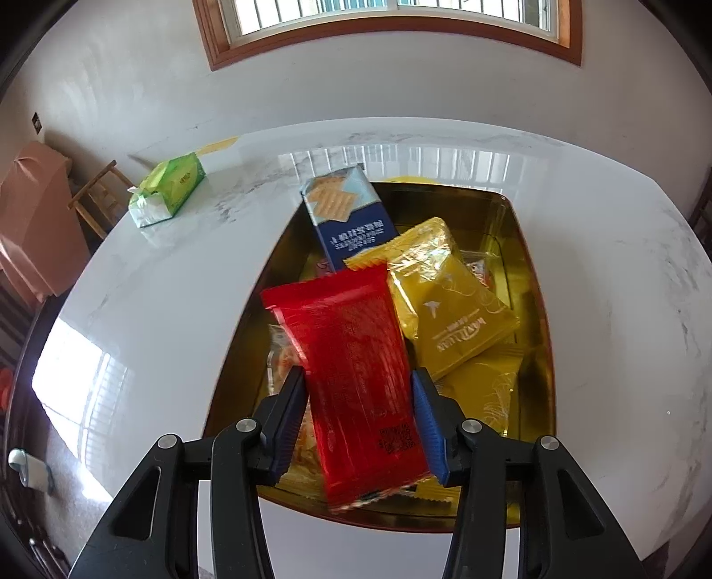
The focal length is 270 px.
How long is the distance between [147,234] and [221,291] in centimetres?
25.0

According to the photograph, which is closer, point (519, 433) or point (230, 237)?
point (519, 433)

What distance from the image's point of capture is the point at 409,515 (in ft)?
0.380

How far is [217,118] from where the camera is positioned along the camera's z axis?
917mm

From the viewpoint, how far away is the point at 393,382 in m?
0.103

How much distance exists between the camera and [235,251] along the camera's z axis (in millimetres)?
267

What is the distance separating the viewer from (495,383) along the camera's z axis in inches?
5.27

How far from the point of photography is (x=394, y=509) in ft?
0.395

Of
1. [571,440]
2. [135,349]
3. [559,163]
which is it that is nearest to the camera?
[571,440]

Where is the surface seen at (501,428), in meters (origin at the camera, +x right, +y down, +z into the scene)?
(0.077, 0.068, 0.120)

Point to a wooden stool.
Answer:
(100, 196)

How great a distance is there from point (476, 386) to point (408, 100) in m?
1.081

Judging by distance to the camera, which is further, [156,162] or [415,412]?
[156,162]

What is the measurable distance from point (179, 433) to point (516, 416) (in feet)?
0.781

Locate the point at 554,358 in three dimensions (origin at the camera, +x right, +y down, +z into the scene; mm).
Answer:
(145, 42, 159)

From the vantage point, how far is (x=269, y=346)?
0.599ft

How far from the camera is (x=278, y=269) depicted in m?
0.186

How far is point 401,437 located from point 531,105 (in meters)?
1.248
